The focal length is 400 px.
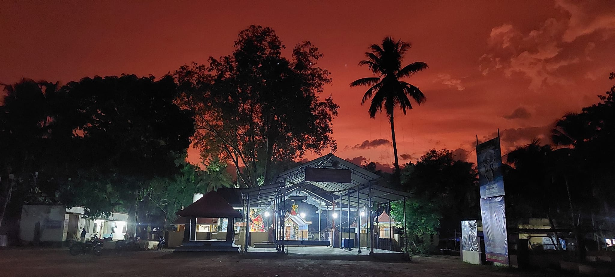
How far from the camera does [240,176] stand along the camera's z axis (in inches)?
1209

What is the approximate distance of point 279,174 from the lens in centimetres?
1856

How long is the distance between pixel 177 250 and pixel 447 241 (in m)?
18.0

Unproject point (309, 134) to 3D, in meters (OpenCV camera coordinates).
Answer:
(0.14, -0.29, 29.48)

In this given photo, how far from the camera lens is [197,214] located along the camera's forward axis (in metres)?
21.7

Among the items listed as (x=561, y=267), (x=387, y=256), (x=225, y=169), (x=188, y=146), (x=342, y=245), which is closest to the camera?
(x=561, y=267)

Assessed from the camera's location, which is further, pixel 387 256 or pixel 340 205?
pixel 340 205

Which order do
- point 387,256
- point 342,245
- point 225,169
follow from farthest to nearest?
point 225,169 → point 342,245 → point 387,256

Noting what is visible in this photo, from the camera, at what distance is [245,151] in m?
30.1

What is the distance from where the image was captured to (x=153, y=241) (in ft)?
92.2

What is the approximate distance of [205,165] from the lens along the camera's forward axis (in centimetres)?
3631

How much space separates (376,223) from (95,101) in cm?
1842

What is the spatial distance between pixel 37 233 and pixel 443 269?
94.0 ft

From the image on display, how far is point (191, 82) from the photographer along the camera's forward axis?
28047mm

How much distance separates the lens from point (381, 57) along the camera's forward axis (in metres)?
28.8

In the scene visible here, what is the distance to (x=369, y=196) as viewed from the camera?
60.8 feet

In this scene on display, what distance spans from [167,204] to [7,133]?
64.9 feet

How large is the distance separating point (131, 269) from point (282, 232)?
7032 millimetres

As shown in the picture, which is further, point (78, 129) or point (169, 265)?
point (78, 129)

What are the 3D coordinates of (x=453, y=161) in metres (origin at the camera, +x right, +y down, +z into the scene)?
(10.82, 1.71, 29.75)

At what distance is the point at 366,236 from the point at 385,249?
175 centimetres

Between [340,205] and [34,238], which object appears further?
[34,238]

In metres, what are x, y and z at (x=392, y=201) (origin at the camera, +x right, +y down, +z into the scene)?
(4.67, 3.49, 22.14)
